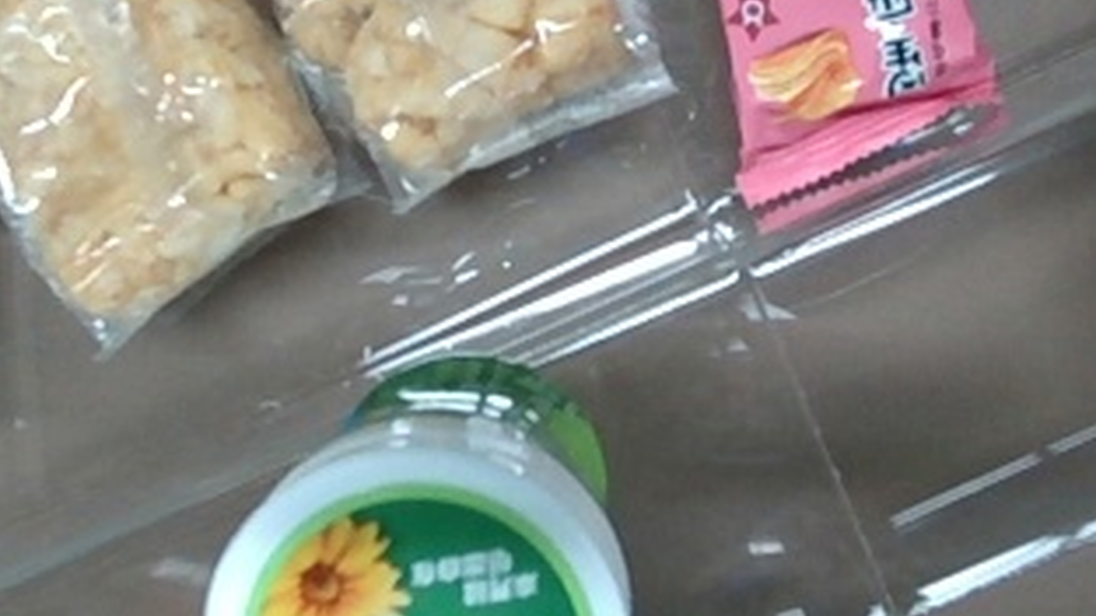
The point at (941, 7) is 63 millimeters above the table.
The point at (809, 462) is 0 millimeters above the table.
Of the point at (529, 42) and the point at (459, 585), the point at (529, 42) is lower.
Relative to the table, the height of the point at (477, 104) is 56 millimeters.
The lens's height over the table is 336 millimeters.
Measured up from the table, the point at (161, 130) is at 44 millimeters.
